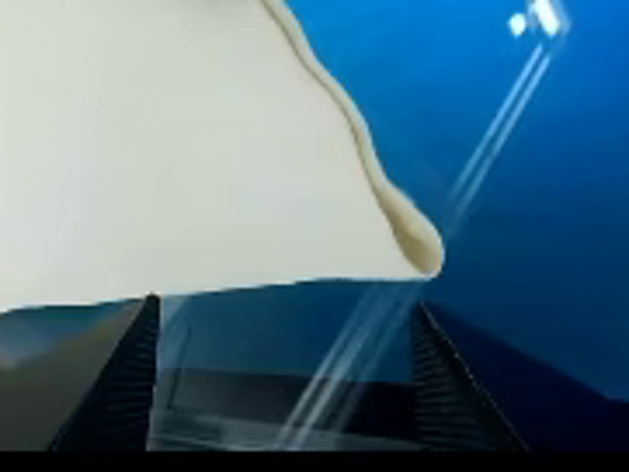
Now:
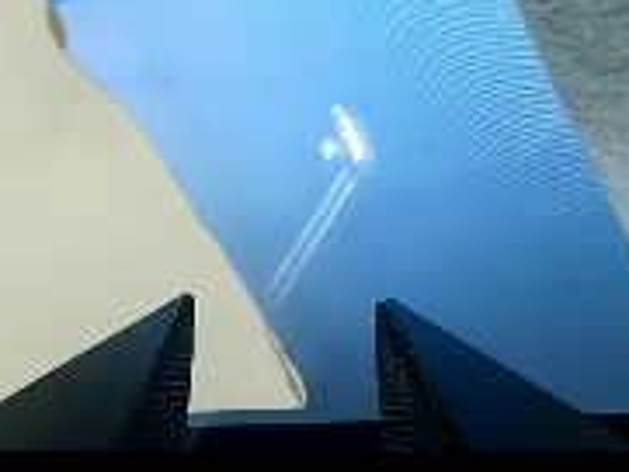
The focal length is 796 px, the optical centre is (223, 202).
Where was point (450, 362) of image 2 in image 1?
on the gripper
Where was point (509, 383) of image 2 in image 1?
on the gripper
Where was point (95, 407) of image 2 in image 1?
on the gripper
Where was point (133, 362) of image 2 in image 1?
on the gripper
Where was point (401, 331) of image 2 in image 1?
on the gripper
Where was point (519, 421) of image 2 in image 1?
on the gripper
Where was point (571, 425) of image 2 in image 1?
on the gripper
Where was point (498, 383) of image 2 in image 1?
on the gripper
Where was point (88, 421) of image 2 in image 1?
on the gripper
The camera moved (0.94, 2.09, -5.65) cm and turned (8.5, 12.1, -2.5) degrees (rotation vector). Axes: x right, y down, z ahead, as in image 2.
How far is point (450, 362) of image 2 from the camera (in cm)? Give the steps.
In image 1: it moves with the camera, so can't triangulate
Depth by eye ≈ 12.7 cm
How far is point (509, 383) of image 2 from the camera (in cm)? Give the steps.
In image 1: it moves with the camera, so can't triangulate
Depth by eye ≈ 11.9 cm
